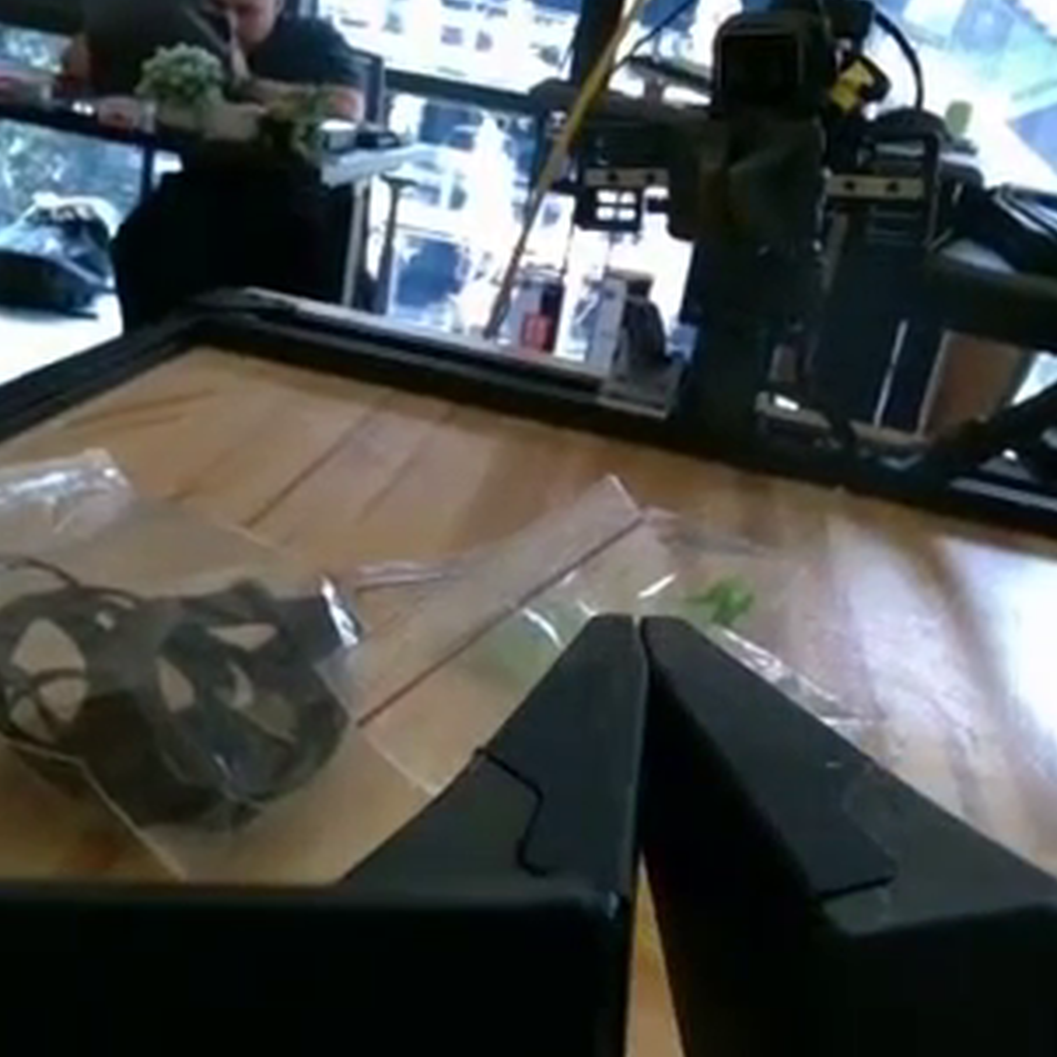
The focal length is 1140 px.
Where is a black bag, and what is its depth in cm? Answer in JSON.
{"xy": [47, 257], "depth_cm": 370.4}
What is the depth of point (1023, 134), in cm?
274.6
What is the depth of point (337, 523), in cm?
54.4
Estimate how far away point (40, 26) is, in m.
2.85
